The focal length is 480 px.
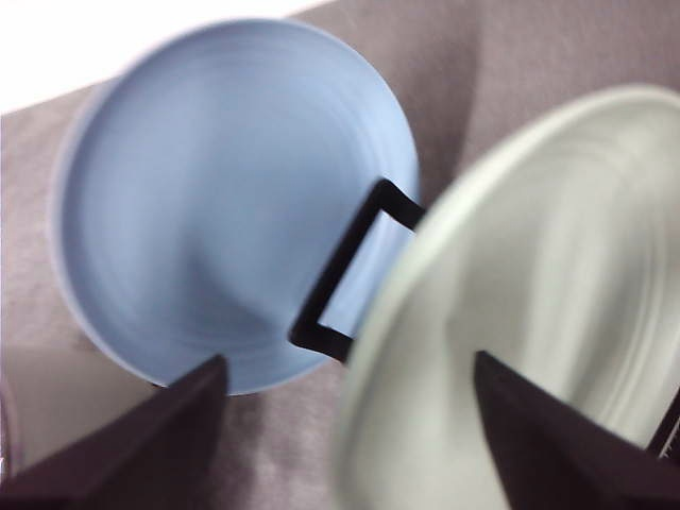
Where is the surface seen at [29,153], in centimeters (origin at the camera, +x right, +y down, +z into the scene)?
(-41.7, -13.1, 62.9)

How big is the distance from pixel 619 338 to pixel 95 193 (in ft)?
0.776

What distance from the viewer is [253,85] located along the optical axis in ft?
0.799

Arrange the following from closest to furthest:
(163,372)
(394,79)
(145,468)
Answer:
(145,468) < (163,372) < (394,79)

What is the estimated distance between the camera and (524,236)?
153 mm

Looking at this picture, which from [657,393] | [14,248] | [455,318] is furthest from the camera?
[14,248]

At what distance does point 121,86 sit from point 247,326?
144 mm

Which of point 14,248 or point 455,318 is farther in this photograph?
point 14,248

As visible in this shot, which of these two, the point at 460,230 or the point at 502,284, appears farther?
the point at 502,284

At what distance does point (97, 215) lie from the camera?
0.220 m

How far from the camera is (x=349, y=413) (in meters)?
0.112

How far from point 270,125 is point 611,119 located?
169mm

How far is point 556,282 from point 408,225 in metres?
0.126

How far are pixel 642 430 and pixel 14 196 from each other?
2.304ft

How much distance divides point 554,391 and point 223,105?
20.0 centimetres

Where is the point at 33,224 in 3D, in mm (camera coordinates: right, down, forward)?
(-373, -34, 570)

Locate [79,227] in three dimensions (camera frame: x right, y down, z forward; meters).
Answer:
(-0.120, -0.011, 0.215)

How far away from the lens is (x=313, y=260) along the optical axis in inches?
11.53

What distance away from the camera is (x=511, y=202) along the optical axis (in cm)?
14.1

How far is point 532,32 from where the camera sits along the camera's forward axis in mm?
324

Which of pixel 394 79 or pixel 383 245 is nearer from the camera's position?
pixel 383 245

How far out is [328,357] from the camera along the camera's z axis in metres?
0.297

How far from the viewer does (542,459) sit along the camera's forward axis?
88 mm
